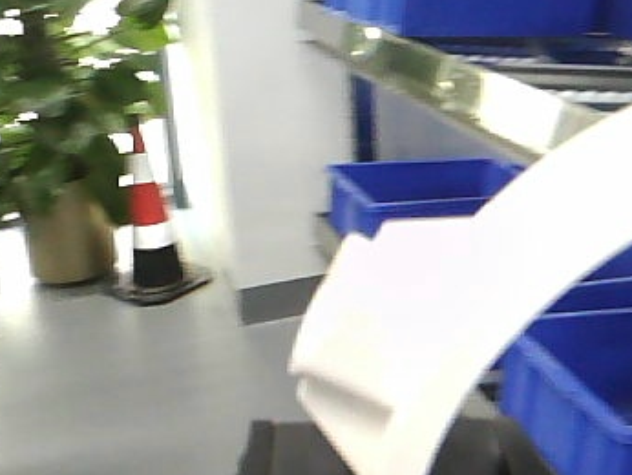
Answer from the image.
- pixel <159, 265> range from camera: 2.670 meters
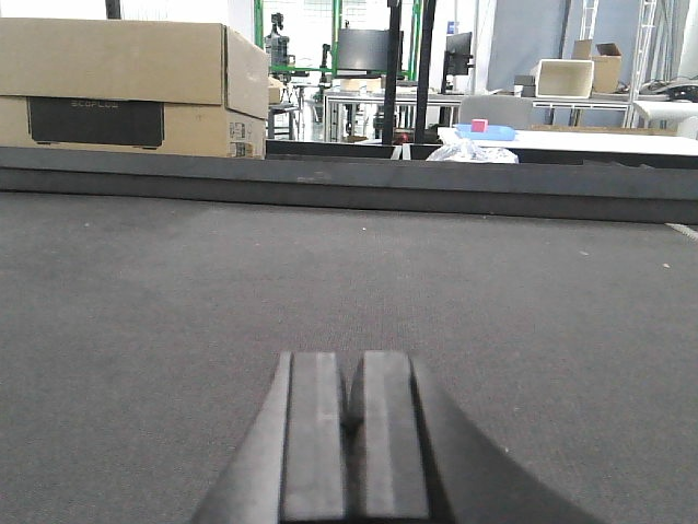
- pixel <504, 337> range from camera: 0.500 meters
